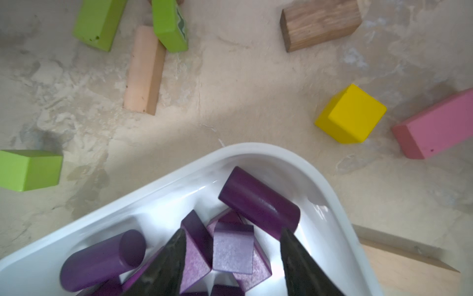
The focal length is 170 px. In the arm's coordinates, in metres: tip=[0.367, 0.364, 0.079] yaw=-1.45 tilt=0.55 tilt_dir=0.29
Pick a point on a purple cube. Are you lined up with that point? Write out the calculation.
Purple cube: pixel (233, 251)
Spot straight below the gripper: (240, 217)
Offset right in the picture ≈ -0.005 m
Offset up in the picture ≈ -0.023 m
Picture right, in the arm's axes = (cos(yaw), sin(yaw)) = (cos(-1.45), sin(-1.45)) = (0.121, -0.993)
Picture up, in the arm's axes = (-sin(yaw), cos(yaw)) = (0.993, 0.121)
Move = offset right · picture right + offset up · picture up = -0.005 · (0.121, -0.993) + (-0.023) · (0.993, 0.121) = (-0.023, 0.002) m
New position = tip + move = (0.367, 0.364) + (-0.023, 0.002) = (0.344, 0.366) m
Length of the move = √((-0.023)² + 0.002²) = 0.023 m
Lined up (within 0.02 m)? 0.023 ≥ 0.02, so no
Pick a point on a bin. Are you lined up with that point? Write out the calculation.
Bin: pixel (330, 194)
Spot straight below the gripper: (240, 217)
Offset right in the picture ≈ 0.051 m
Offset up in the picture ≈ 0.027 m
Picture right, in the arm's axes = (cos(yaw), sin(yaw)) = (cos(-1.45), sin(-1.45)) = (0.121, -0.993)
Picture up, in the arm's axes = (-sin(yaw), cos(yaw)) = (0.993, 0.121)
Move = offset right · picture right + offset up · picture up = 0.051 · (0.121, -0.993) + 0.027 · (0.993, 0.121) = (0.033, -0.047) m
New position = tip + move = (0.367, 0.364) + (0.033, -0.047) = (0.400, 0.317) m
Length of the move = √(0.033² + (-0.047)²) = 0.057 m
Lined up (within 0.02 m)? 0.057 ≥ 0.02, so no
